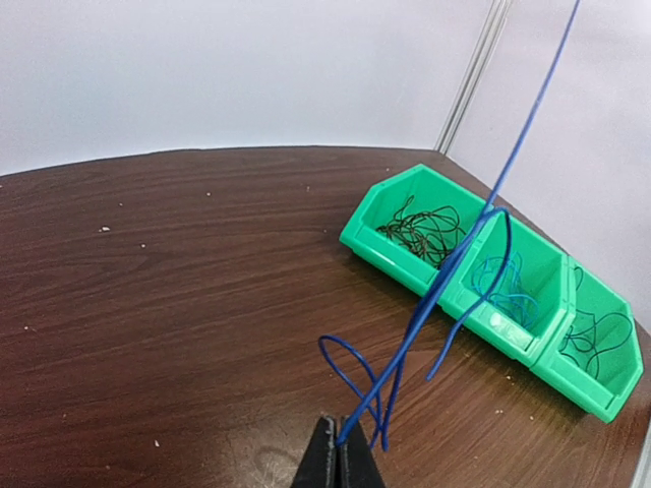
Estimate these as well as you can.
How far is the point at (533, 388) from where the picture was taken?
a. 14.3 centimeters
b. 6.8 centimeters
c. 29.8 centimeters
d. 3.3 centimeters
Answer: c
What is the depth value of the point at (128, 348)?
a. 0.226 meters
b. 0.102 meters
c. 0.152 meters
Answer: a
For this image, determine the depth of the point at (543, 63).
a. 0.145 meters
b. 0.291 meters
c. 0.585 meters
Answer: c
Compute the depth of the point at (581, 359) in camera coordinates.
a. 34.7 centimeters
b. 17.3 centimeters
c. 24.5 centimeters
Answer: a
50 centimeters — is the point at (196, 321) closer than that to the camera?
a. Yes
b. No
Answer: a
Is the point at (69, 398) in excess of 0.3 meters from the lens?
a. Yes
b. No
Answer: b
